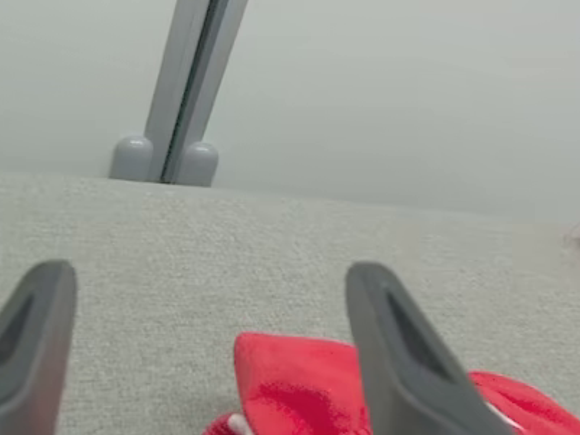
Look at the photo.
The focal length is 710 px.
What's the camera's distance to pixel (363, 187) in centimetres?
83.7 centimeters

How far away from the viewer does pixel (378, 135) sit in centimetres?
79.8 centimeters

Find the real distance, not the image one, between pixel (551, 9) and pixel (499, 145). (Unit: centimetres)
16.4 centimeters

